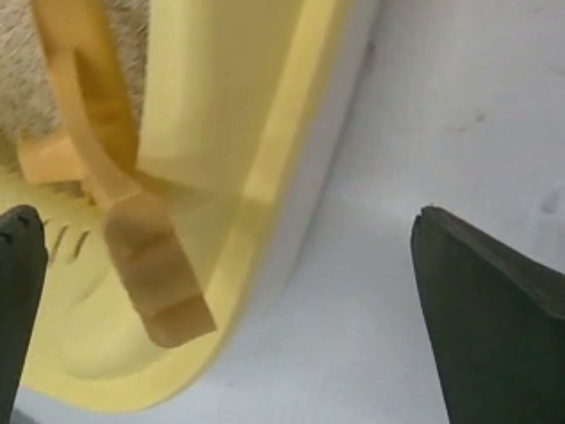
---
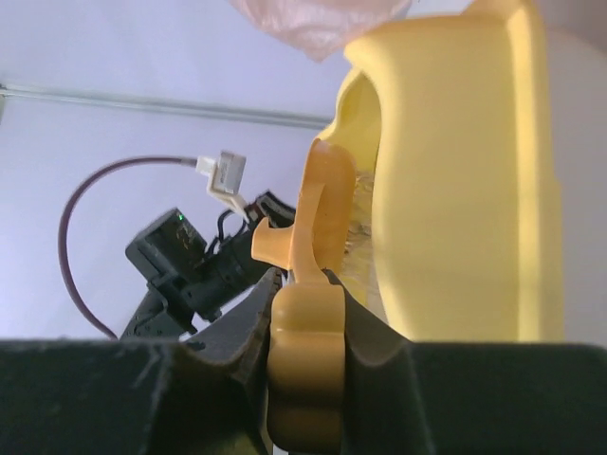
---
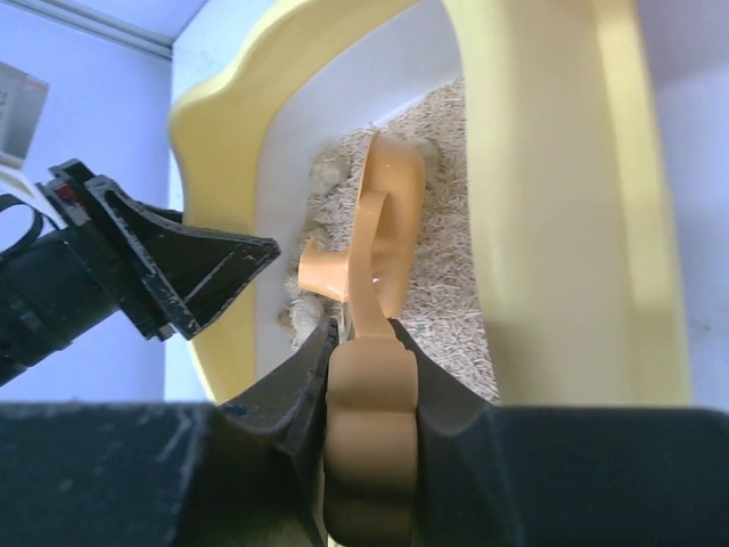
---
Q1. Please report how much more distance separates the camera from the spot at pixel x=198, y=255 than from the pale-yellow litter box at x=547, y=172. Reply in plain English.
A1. Close to 0.124 metres.

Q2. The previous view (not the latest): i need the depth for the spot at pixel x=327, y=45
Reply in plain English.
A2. About 0.223 metres from the camera.

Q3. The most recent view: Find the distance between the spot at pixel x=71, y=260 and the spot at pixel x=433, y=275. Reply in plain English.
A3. Close to 0.205 metres.

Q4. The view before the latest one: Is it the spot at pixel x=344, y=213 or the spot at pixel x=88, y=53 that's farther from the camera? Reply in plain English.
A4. The spot at pixel x=88, y=53 is more distant.

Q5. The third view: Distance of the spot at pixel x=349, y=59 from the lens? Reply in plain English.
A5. That's 0.312 metres.

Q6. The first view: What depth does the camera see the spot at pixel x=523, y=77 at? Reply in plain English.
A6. 0.272 metres, roughly.

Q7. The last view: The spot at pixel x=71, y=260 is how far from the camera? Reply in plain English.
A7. It's 0.230 metres away.

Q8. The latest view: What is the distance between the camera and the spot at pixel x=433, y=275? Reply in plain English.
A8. About 0.284 metres from the camera.

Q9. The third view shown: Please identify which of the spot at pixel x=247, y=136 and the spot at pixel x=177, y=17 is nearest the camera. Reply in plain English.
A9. Should be the spot at pixel x=247, y=136.

